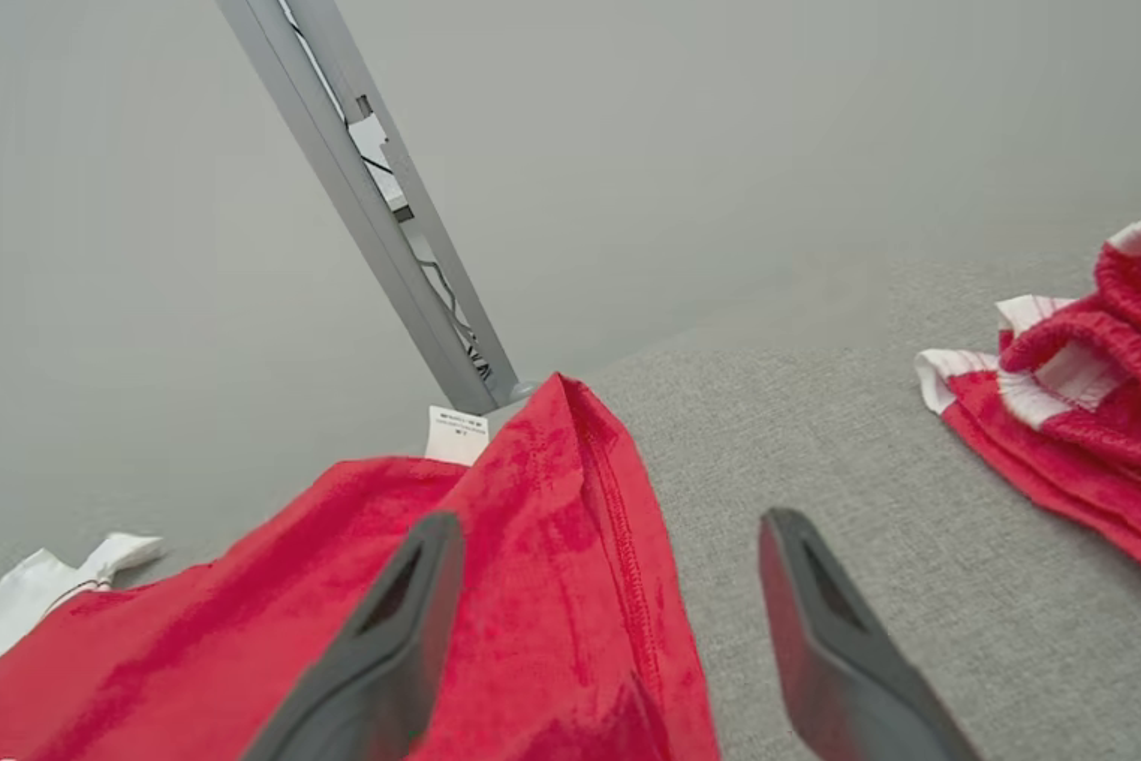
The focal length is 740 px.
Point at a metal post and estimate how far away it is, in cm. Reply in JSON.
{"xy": [348, 152], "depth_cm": 54.7}
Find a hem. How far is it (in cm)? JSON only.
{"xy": [601, 589], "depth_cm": 21.5}
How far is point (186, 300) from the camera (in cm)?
58.2
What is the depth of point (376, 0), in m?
0.501
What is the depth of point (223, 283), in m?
0.580
